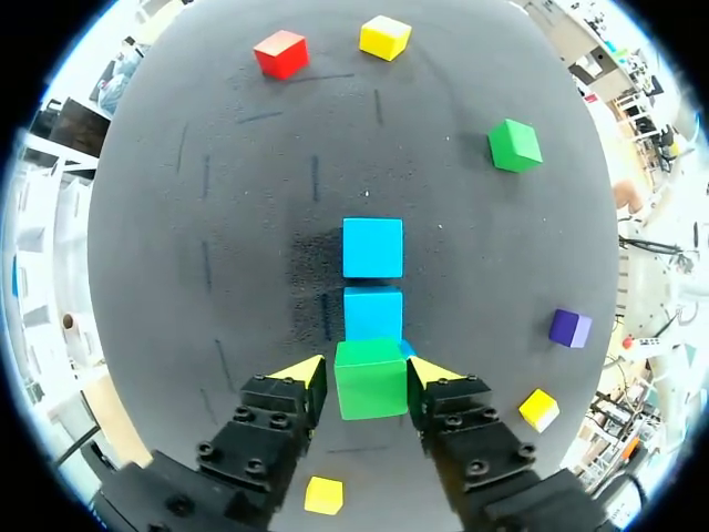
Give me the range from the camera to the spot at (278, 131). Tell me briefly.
5.3 inches.
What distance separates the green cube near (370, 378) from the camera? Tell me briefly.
Close to 3.5 inches.
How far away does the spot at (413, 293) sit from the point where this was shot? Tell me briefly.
Around 5.9 inches.
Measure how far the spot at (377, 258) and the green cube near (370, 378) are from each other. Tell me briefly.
Around 2.3 inches, point to point.
